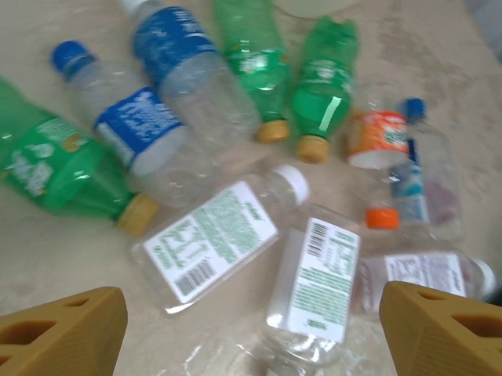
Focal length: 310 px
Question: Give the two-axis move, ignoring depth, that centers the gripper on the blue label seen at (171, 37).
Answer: In the wrist camera view, aligning the jaws with the blue label seen at (171, 37) takes a move of 63 mm to the left and 72 mm up.

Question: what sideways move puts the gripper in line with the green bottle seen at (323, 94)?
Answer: Measured sideways from the fingers, the position of the green bottle seen at (323, 94) is 69 mm to the right.

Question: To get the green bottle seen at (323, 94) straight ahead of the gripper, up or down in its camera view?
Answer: To line up on the green bottle seen at (323, 94), the camera view shows the gripper should go up.

